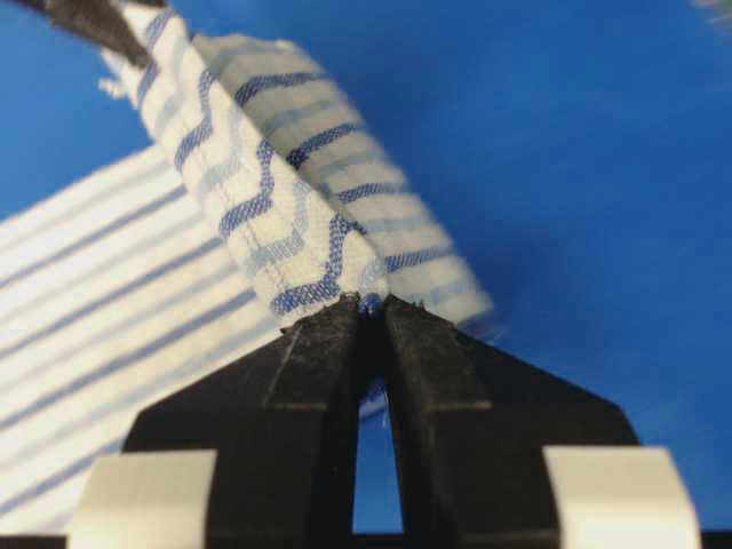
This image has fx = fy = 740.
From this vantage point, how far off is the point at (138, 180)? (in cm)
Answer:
28.7 cm.
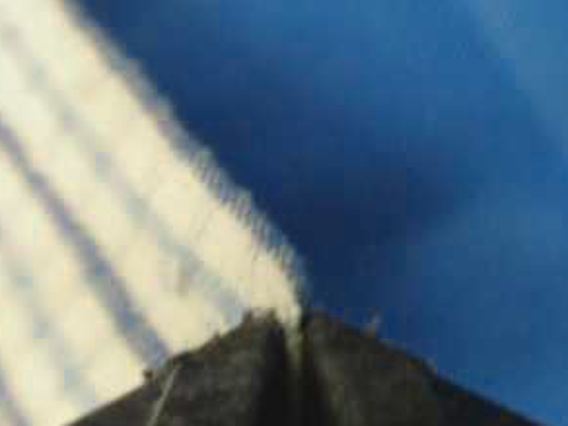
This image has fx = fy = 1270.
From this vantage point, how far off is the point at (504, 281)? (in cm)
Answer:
24.6 cm.
